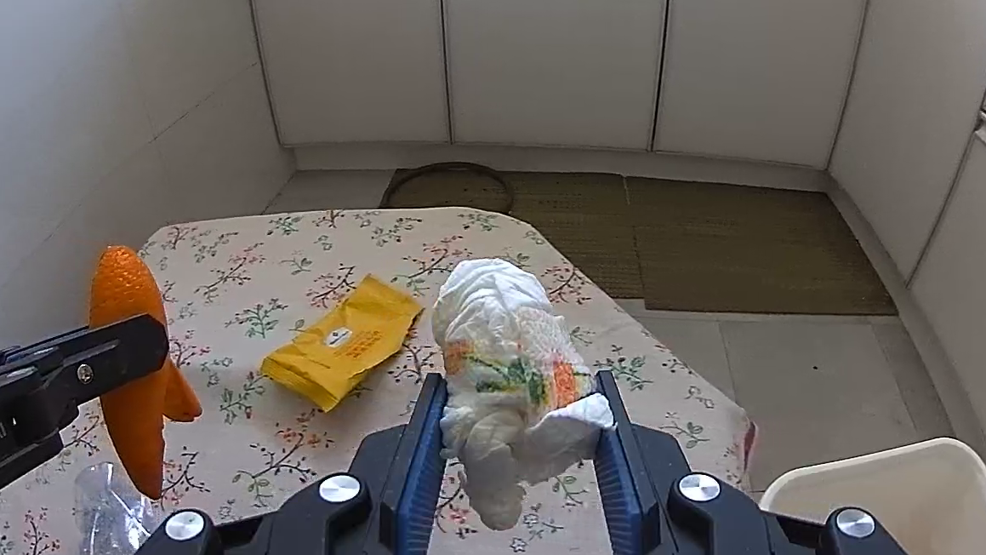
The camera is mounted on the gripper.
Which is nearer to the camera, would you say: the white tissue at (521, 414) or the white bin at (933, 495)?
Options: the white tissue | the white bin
the white tissue
